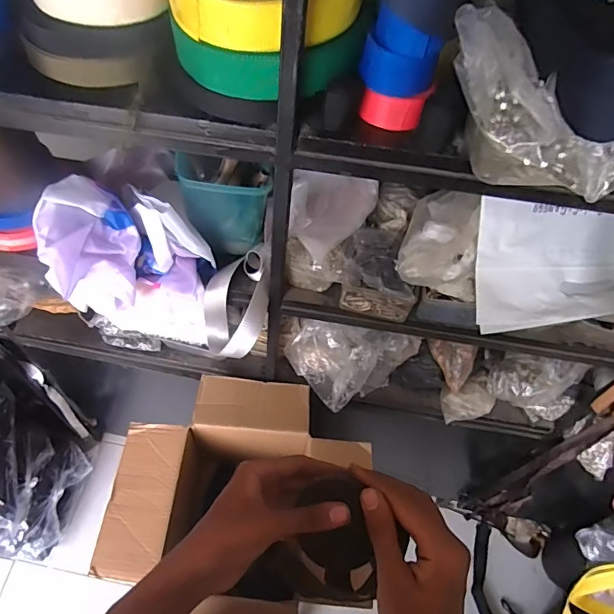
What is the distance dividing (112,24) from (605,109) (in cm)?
45.5

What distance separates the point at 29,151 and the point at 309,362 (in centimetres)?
56.8

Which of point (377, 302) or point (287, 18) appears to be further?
point (377, 302)

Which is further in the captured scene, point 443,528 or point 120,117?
point 120,117

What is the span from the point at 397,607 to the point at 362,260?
1.526 ft

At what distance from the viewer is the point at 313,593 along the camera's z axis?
76.4cm

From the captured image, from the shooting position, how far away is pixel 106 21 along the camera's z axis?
49.7 centimetres

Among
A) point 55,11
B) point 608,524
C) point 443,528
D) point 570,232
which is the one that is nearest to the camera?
point 443,528

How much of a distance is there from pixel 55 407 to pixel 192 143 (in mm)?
936

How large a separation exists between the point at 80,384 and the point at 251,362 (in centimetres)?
71.0

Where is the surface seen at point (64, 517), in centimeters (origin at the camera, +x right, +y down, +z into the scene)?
(-70.6, 61.4, 122.5)

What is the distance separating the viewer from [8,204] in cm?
69.4

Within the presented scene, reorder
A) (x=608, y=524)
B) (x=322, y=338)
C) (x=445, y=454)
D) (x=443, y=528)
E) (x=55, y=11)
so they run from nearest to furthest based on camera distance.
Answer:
1. (x=443, y=528)
2. (x=55, y=11)
3. (x=322, y=338)
4. (x=608, y=524)
5. (x=445, y=454)

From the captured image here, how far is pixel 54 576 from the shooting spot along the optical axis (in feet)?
3.880

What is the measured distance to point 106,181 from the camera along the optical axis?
2.608 feet

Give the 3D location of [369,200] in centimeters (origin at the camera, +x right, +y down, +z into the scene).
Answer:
(8.3, -14.3, 68.4)

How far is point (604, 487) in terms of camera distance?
1195 mm

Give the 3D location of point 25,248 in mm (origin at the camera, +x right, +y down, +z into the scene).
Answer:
(-461, -92, 733)

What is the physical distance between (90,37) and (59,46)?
37 mm

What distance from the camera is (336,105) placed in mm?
496

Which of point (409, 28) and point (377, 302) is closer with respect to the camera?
point (409, 28)

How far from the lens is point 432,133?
49.4cm

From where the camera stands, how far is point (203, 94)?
0.514m
